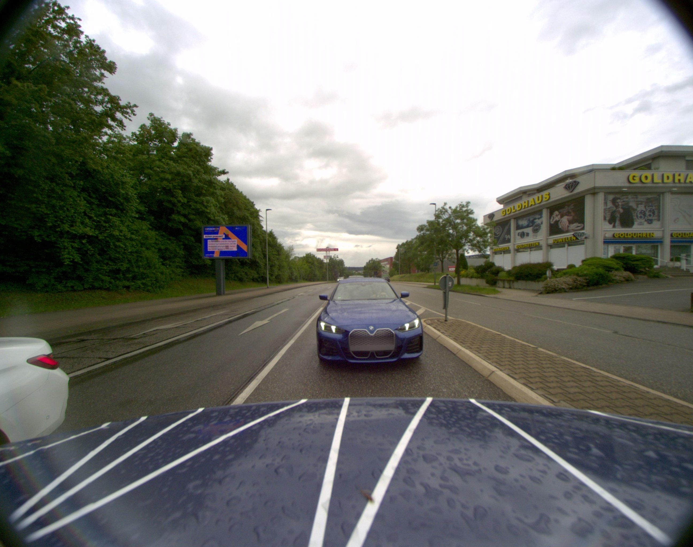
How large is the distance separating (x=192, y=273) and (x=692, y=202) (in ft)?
163

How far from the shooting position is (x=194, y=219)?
72.5ft

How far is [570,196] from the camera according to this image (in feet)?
79.8

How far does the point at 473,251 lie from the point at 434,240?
373 cm

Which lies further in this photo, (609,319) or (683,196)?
(683,196)

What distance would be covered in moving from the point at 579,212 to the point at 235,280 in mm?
40434

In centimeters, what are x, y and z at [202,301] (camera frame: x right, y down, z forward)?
(-968, 167, 1620)

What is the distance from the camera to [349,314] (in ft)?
14.7

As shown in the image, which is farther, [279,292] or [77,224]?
[279,292]

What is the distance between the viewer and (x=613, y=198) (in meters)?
22.7

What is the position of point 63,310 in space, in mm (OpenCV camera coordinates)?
(-13221, 1599, 11308)

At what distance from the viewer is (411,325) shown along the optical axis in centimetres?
402

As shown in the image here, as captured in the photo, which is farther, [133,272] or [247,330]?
[133,272]

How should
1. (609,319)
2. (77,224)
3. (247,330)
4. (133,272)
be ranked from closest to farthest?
1. (247,330)
2. (609,319)
3. (77,224)
4. (133,272)

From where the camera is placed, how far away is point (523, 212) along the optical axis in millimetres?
30734

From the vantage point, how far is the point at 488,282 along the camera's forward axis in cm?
2907

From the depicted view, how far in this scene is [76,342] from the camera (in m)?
7.02

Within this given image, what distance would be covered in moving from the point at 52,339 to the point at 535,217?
39660 millimetres

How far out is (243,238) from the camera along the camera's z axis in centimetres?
1972

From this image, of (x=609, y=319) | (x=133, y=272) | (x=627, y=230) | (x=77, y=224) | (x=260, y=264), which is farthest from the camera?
(x=260, y=264)

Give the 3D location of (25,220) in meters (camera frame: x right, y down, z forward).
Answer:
(-13.90, -2.40, 10.48)

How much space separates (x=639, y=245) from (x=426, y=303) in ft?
88.4

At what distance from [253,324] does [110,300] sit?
42.5ft
